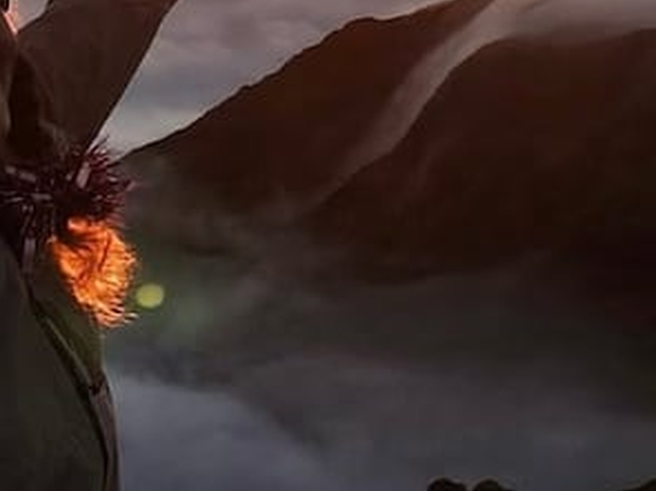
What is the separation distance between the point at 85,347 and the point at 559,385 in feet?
245

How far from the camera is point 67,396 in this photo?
11.8 ft

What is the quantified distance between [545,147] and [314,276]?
14045 millimetres

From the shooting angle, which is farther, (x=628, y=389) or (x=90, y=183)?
(x=628, y=389)

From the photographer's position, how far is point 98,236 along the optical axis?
389 centimetres

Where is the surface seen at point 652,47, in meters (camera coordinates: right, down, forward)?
(14.83, -9.10, 74.21)

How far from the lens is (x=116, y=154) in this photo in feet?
13.3

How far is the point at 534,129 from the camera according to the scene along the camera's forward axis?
74.2 metres

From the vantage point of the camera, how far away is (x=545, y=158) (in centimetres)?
7252

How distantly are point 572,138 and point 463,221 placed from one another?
6120 mm

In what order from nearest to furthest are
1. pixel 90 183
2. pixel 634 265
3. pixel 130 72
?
1. pixel 90 183
2. pixel 130 72
3. pixel 634 265

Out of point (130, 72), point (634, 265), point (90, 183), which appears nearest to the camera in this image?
point (90, 183)

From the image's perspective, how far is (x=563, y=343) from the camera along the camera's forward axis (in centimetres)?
7566

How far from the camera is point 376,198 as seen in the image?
78.4m

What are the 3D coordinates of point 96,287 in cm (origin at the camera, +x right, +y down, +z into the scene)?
(-59, 11, 405)

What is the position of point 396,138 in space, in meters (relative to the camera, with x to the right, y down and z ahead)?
(3.28, -5.11, 76.74)

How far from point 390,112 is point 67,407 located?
7563 cm

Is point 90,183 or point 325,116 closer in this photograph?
point 90,183

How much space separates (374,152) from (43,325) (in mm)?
73664

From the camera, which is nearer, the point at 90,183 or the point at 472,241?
the point at 90,183

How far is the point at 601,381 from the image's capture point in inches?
2898

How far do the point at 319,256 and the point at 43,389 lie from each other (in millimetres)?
76241

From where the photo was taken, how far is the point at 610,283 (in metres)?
71.2
